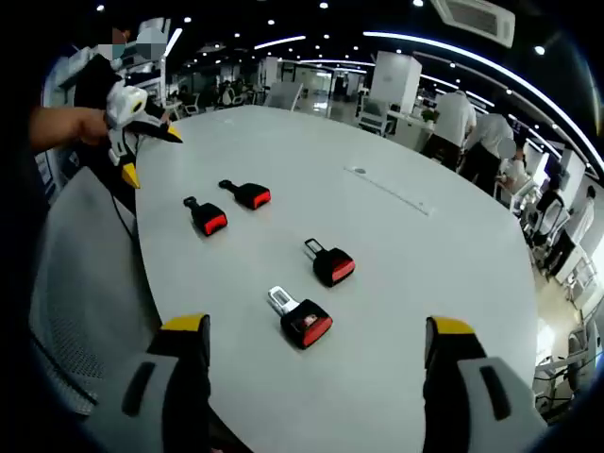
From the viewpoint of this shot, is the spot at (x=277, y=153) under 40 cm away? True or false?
False.
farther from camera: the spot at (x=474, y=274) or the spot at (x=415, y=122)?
The spot at (x=415, y=122).
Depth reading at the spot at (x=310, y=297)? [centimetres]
26.3 cm.
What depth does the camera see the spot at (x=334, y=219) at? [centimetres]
39.7 cm.
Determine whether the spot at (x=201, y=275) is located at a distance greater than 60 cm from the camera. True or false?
False.
